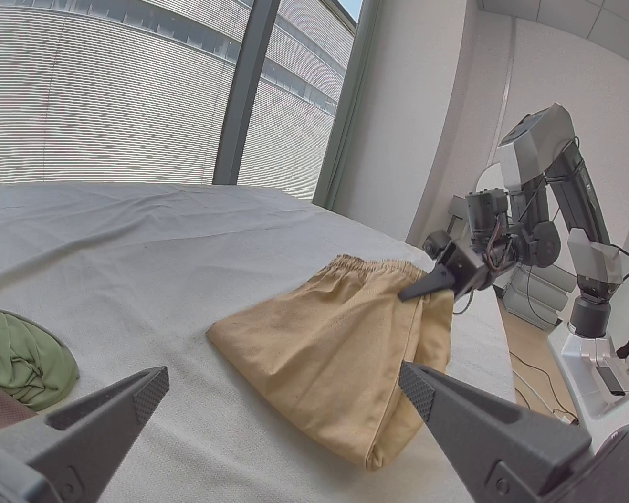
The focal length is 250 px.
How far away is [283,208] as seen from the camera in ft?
3.792

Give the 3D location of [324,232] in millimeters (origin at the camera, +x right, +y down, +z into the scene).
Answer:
(38, -72, 953)

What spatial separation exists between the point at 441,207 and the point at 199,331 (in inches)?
104.51

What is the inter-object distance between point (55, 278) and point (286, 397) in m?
0.393

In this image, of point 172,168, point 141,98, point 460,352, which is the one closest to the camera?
point 460,352

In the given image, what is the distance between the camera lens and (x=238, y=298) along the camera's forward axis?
404mm

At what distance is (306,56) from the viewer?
60.16 inches

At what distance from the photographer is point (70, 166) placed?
71.6cm

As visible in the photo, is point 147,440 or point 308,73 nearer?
point 147,440

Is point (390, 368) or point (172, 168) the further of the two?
point (172, 168)

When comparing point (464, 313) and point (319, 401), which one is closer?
point (319, 401)

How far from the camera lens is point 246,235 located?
2.273 ft

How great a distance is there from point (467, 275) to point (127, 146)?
1.354 meters

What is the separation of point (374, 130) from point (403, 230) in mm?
892

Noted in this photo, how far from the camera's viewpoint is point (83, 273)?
30.0cm

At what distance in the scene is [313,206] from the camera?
4.778 feet

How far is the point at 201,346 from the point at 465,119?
295.1cm

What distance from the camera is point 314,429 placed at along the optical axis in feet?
0.642

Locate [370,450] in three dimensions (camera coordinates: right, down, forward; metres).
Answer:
(0.049, 0.158, 0.165)

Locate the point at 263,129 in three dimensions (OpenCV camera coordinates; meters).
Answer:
(-0.327, -0.820, 1.518)

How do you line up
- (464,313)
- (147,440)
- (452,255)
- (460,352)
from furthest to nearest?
(464,313) > (460,352) > (452,255) > (147,440)

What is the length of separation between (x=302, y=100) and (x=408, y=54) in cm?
105.7

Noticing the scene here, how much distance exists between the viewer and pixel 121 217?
54.0 cm
